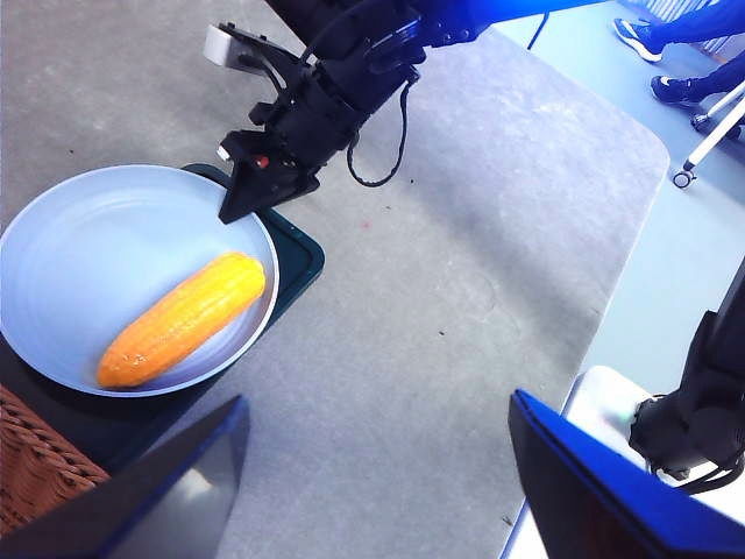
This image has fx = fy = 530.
> If the hand keeps moving straight where it points, how far until the fingertips are level with the light blue plate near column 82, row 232? Tell me briefly.
326mm or so.
> Left or right: where is the light blue plate relative to the jaws? Tell me briefly.
My answer: left.
> What move do the gripper fingers need, in their own frame, to reach the brown wicker basket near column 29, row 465? Reply in plain English.
203mm to the left, 135mm down and 143mm forward in the gripper frame.
> how far forward along the tool axis is the orange-yellow corn relative to the finger tips
Answer in a sentence.
It's 251mm.
> Measure the sideways offset of the orange-yellow corn from the jaws. Answer in a sentence.
It comes to 144mm to the left.
> which way to nudge the arm for the black tray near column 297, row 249, left or right
Answer in a sentence.
That's left.
> How far away does the black tray sit from the point where this was shot? Answer in a sentence.
It's about 498mm away.
